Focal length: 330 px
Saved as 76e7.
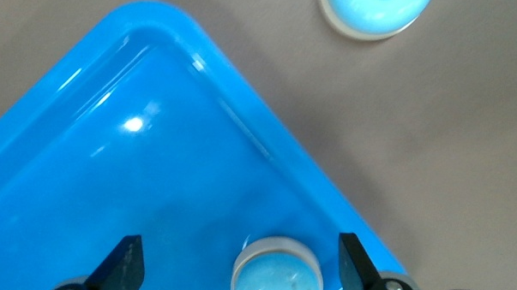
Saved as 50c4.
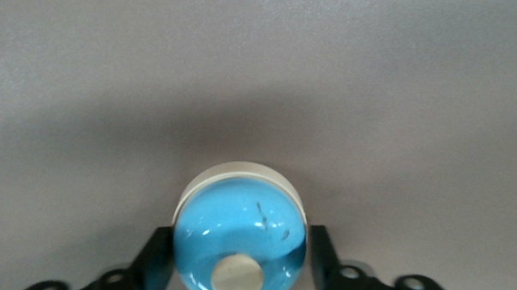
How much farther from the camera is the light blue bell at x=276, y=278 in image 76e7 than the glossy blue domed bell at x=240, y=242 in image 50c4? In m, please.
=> 0.082
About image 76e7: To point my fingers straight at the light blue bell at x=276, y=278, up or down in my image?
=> down
